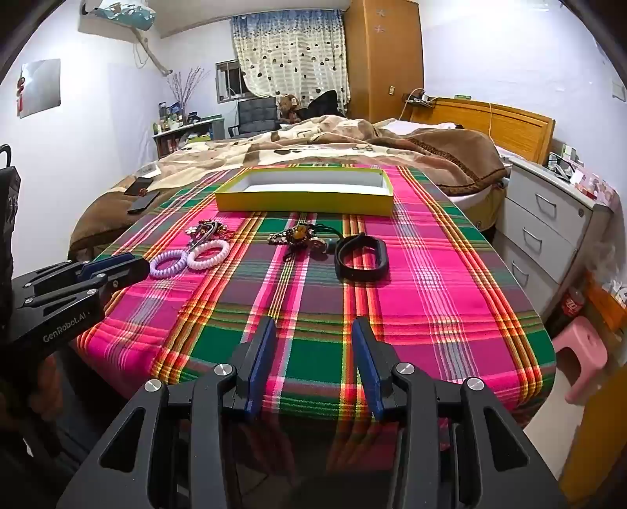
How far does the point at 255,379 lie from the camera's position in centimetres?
7.5

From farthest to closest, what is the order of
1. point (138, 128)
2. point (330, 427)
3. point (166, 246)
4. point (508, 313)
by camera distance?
point (138, 128)
point (166, 246)
point (508, 313)
point (330, 427)

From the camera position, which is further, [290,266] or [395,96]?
[395,96]

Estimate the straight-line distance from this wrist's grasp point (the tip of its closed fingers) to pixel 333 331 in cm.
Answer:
5.5

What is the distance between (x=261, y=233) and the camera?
31.1 centimetres

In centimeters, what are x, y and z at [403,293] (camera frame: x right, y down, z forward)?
(8.4, 2.8, 20.8)

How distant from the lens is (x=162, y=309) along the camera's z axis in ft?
0.66

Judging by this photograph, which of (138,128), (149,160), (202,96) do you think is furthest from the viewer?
(202,96)

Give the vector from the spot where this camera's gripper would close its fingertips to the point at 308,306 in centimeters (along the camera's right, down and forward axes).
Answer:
(-0.4, 0.0, 7.3)

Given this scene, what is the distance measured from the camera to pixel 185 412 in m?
0.06

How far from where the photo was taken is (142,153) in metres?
1.78

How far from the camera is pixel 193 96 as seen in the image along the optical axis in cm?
210.2

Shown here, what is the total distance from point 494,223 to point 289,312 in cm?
98.0

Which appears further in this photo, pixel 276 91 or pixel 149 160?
pixel 276 91

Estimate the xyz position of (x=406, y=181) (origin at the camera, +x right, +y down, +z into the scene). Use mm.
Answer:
(203, -174, 470)

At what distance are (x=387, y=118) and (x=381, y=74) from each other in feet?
1.41

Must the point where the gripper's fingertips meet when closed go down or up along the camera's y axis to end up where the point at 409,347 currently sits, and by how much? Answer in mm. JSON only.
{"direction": "down", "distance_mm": 26}

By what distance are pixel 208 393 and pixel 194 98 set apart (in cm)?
316.1

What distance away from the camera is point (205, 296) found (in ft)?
0.70

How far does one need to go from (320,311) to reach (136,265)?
156mm

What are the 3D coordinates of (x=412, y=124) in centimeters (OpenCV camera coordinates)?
(75.9, -104.2, 149.0)

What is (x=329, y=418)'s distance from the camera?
126mm

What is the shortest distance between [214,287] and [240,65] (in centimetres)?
295.4

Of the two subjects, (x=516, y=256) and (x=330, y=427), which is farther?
(x=516, y=256)

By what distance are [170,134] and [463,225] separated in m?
2.87

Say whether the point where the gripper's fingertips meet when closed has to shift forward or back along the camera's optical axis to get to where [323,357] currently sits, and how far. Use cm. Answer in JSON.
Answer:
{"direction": "forward", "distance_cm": 3.1}

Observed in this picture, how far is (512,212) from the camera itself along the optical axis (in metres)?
0.67
